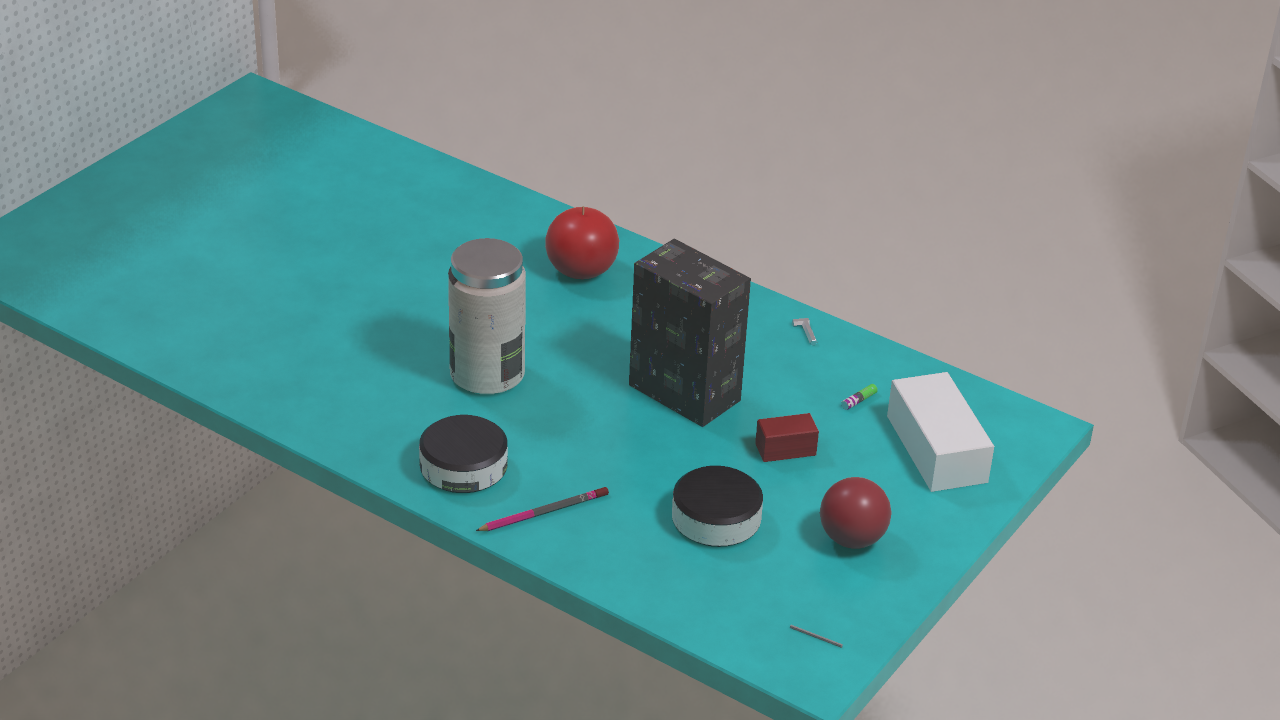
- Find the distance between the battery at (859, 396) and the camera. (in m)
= 2.31
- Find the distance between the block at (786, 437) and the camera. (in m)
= 2.22
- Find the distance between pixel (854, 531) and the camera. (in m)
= 2.10
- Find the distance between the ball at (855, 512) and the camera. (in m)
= 2.09
